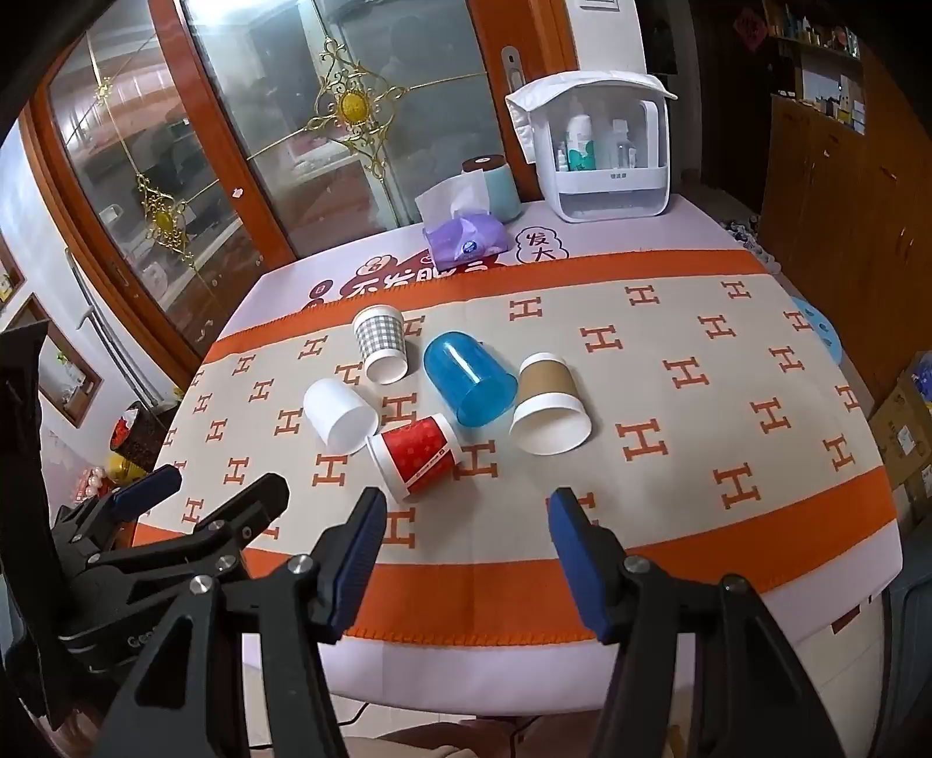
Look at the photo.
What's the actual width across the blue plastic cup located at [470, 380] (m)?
Around 0.066 m
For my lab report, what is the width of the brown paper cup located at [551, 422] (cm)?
Around 6.5 cm
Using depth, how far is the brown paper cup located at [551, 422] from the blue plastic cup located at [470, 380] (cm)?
Around 9.5 cm
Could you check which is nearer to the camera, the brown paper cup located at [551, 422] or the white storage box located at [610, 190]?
The brown paper cup
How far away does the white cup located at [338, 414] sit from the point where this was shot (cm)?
Around 36.2 cm
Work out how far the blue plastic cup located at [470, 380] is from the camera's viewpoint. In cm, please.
Around 34.4 cm
